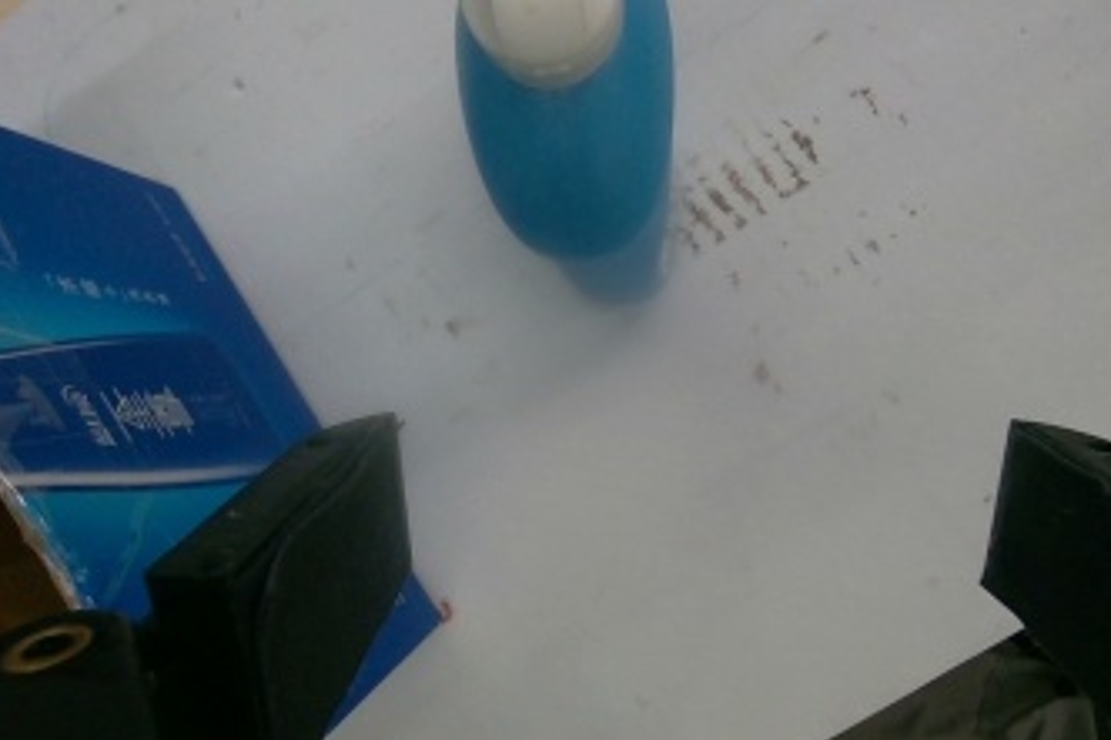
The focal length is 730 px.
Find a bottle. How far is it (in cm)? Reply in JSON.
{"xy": [570, 128], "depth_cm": 16.1}
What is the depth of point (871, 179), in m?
0.324
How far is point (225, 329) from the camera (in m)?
0.317
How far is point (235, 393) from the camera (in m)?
0.297
